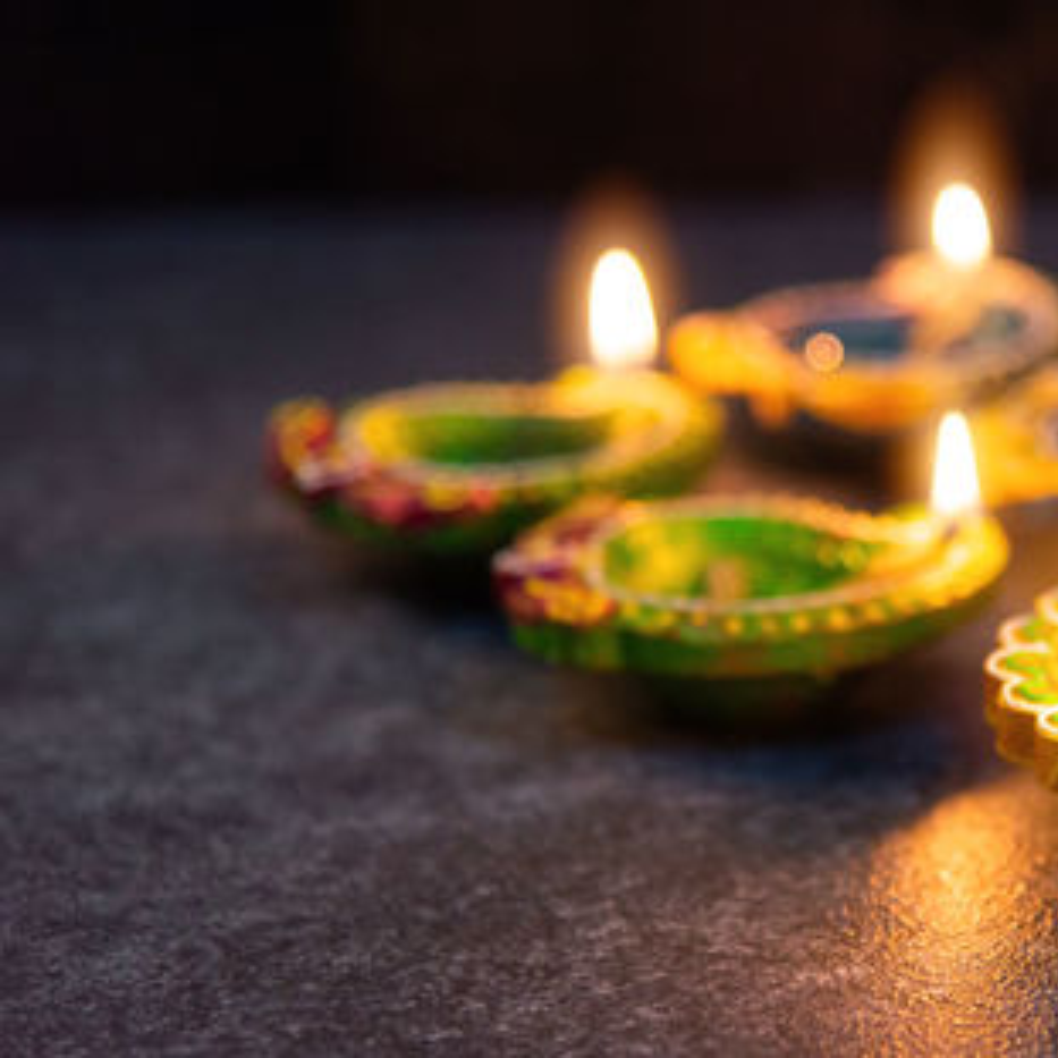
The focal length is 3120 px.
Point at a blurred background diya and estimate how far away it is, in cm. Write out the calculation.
Pixel: (750, 586)
Endpoints: (511, 614), (1008, 552)
Size in pixels = sqrt((1008 - 511)**2 + (614 - 552)**2) = 501 px
Physical size ~ 6.7 cm
Depth = focal length * physical size / size in pixels = 3120 * 6.7 / 501 = 41.7 cm
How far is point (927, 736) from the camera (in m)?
0.419
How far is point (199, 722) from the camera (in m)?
0.431
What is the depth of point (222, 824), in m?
0.401
